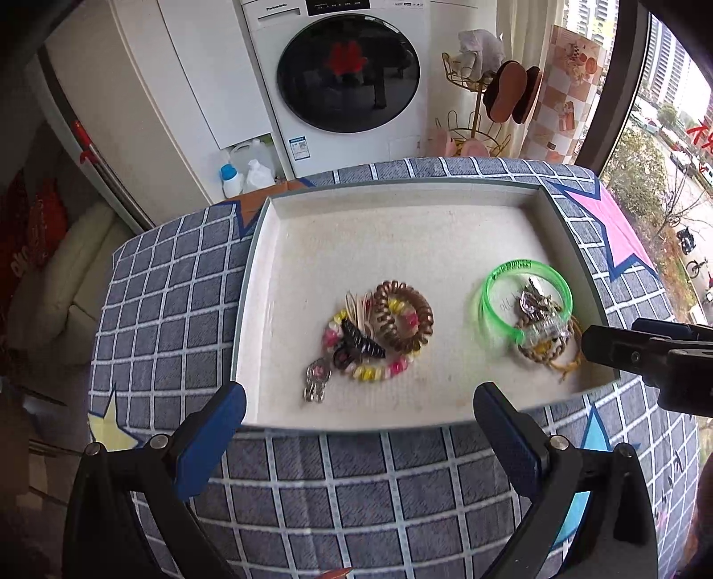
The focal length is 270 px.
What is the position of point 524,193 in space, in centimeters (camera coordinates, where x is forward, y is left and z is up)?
(23.8, -17.6, 11.9)

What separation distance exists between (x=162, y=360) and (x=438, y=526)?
0.928ft

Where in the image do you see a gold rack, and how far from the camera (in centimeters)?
[476, 115], 83.7 centimeters

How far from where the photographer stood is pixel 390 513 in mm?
150

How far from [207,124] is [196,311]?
0.985 m

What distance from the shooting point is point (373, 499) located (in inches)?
6.15

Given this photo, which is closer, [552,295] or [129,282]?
[552,295]

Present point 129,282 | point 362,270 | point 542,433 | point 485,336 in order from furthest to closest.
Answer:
1. point 129,282
2. point 362,270
3. point 485,336
4. point 542,433

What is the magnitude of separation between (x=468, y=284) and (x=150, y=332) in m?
0.322

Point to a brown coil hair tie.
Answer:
(408,319)

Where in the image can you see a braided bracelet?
[542,354]

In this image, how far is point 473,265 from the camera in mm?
227

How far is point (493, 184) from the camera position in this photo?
235 millimetres

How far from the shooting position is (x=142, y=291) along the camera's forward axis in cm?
26.3

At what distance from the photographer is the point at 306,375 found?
200 millimetres

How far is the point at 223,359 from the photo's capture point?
215mm

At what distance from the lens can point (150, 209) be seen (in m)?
0.728

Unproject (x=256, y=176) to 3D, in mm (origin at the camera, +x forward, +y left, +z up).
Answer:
(906, 386, 482)

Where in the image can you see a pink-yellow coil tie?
(379, 372)

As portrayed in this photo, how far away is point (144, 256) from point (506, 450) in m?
0.423

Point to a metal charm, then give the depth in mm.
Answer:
(317, 383), 192 mm

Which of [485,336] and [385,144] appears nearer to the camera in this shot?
[485,336]

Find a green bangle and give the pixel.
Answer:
[490,307]
